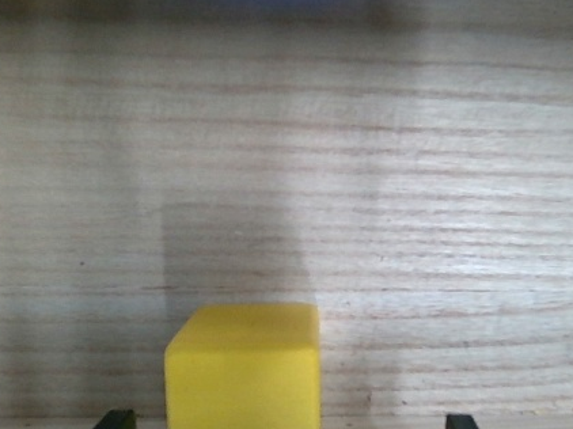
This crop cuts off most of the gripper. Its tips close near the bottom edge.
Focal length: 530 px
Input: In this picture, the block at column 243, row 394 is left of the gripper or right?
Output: Left.
